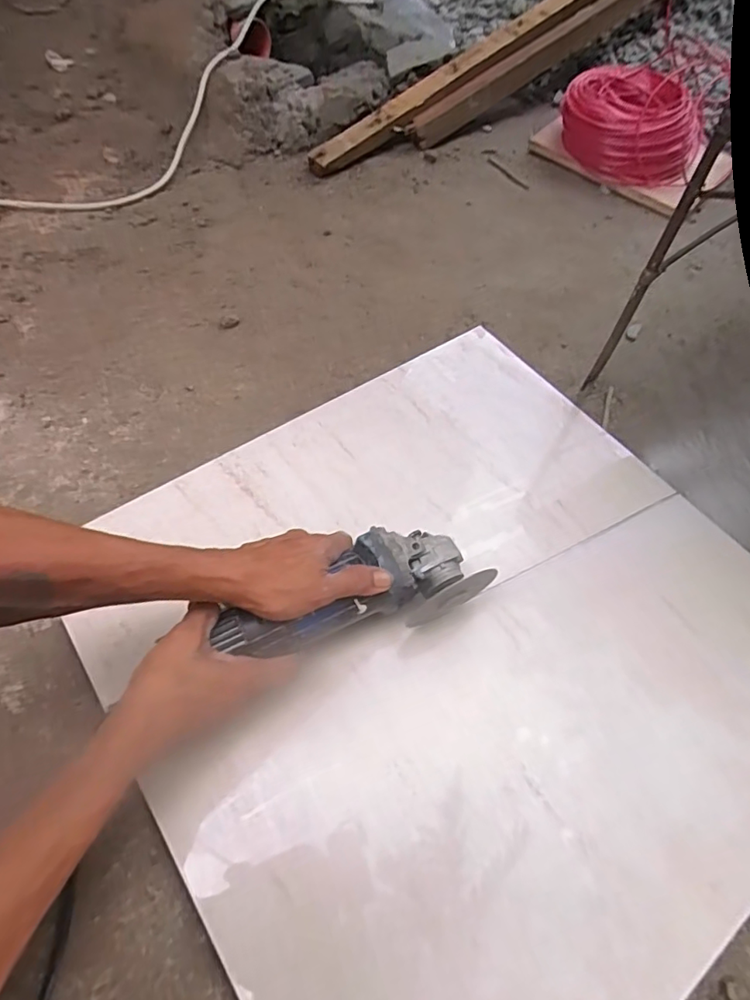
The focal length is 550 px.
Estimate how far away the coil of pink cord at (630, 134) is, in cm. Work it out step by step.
Endpoints: (562, 125), (701, 125)
True size ≈ 25.1 cm
Apparent size = 701 − 562 = 139 px
Distance = focal length × true size ÷ apparent size = 550 × 25.1 ÷ 139 = 99.3 cm
